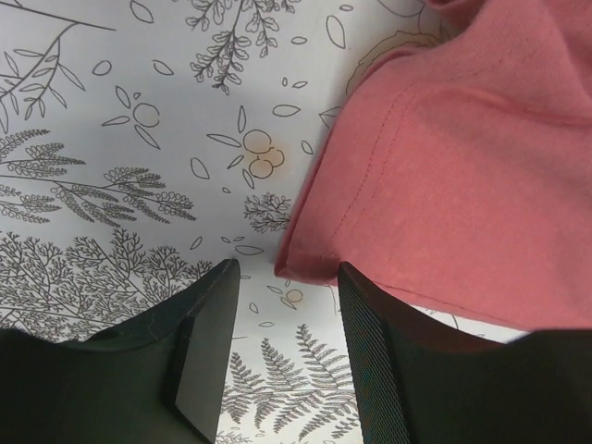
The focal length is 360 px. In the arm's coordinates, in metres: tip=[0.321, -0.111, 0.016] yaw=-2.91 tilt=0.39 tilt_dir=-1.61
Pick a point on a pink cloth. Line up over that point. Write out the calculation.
Pink cloth: pixel (449, 187)
Spot straight below the gripper: (284, 266)
Offset right in the picture ~ 0.066 m
Offset up in the picture ~ 0.032 m
Picture right, in the arm's axes = (cos(yaw), sin(yaw)) = (cos(-2.91), sin(-2.91)) = (-0.973, -0.230)
Picture up, in the arm's axes = (-sin(yaw), cos(yaw)) = (0.230, -0.973)
Move = offset right * picture right + offset up * picture up = 0.066 * (-0.973, -0.230) + 0.032 * (0.230, -0.973) = (-0.057, -0.046) m
New position = tip + move = (0.321, -0.111) + (-0.057, -0.046) = (0.264, -0.157) m
Distance to move = sqrt((-0.057)**2 + (-0.046)**2) = 0.073 m
Lined up before the move (within 0.02 m)? 0.073 >= 0.02, so no
